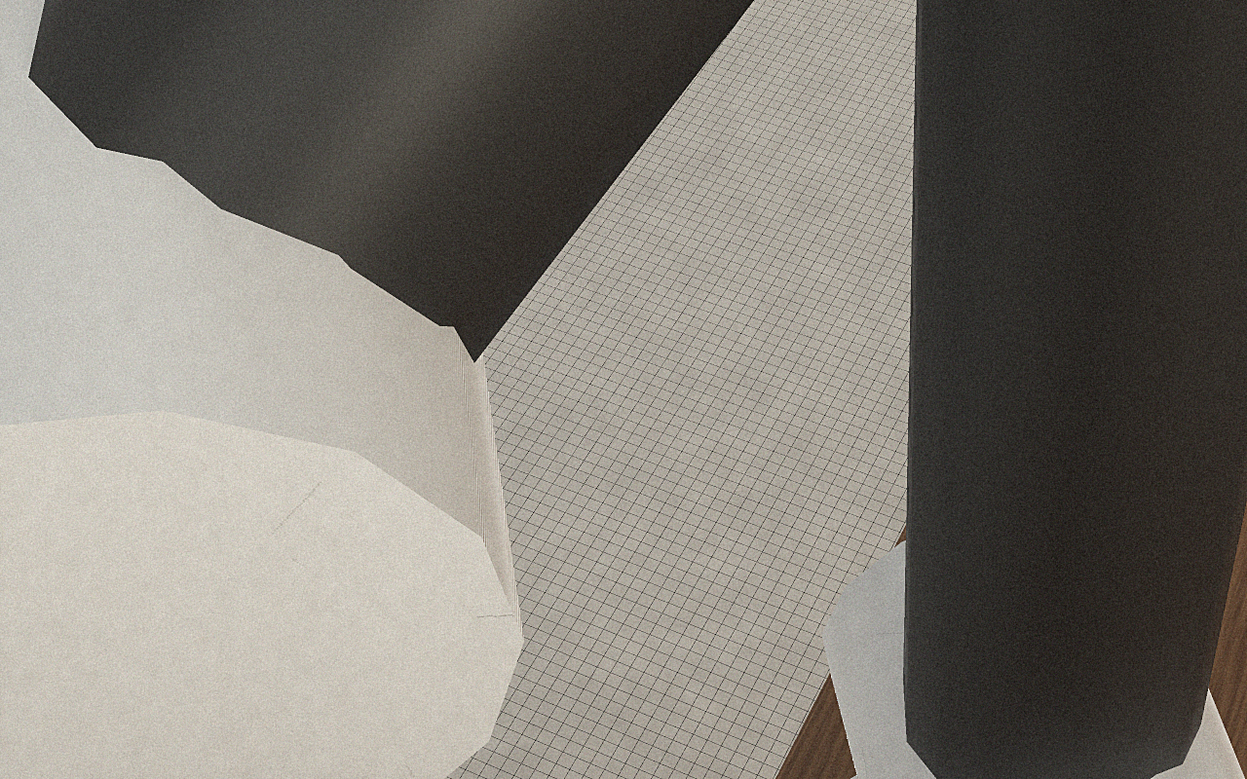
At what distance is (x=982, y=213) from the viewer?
0.387 meters

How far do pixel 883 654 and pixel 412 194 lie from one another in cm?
33.6

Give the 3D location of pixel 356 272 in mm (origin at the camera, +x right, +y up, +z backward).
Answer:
(-32, 14, -259)

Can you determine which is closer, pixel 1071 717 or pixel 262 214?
pixel 262 214

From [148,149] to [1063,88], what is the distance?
0.539 ft

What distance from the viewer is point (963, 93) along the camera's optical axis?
0.372m

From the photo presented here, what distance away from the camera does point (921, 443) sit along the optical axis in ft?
1.499

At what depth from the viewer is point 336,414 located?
23.9 cm

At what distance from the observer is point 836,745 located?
71.0 cm

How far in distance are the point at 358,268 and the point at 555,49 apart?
0.035 m

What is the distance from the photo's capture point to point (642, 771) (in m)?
1.453

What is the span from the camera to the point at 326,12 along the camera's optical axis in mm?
249

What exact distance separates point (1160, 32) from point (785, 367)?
1373 millimetres

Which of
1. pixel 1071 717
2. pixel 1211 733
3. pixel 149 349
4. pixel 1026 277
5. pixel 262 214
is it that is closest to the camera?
pixel 149 349

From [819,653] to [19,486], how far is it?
1.318 m

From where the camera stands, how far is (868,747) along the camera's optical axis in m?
0.565

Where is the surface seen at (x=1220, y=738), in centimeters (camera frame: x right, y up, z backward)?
(15.2, -8.9, -54.8)

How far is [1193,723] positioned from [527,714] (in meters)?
0.997

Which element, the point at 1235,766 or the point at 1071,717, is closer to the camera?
the point at 1071,717

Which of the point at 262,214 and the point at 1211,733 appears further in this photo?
the point at 1211,733

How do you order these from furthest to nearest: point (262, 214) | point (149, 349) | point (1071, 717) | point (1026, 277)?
point (1071, 717)
point (1026, 277)
point (262, 214)
point (149, 349)

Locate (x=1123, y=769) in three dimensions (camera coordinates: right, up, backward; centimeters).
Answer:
(11.8, -9.0, -50.6)

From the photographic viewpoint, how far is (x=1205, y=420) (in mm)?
417
